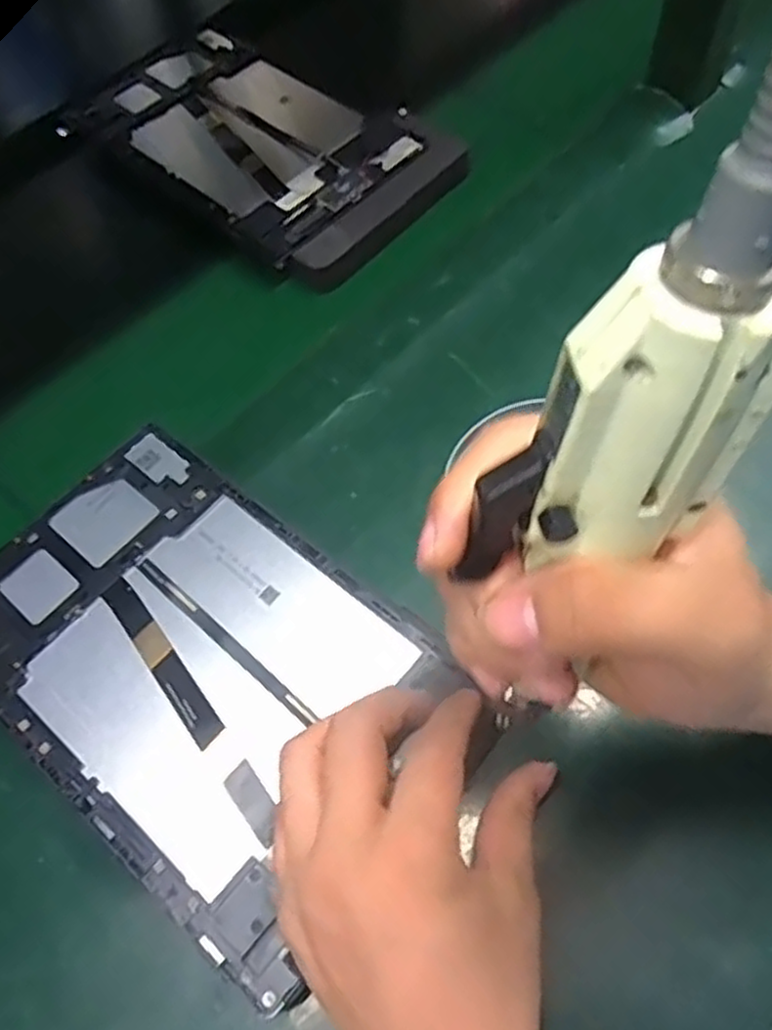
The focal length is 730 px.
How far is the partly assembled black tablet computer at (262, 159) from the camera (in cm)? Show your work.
Endpoints: (59, 125), (466, 175)
Actual size ≈ 29.8 cm
Size in the image = √((466 - 59)² + (175 - 125)²) = 410 px
Depth = focal length · actual size / size in the image = 730 · 29.8 / 410 = 53.1 cm
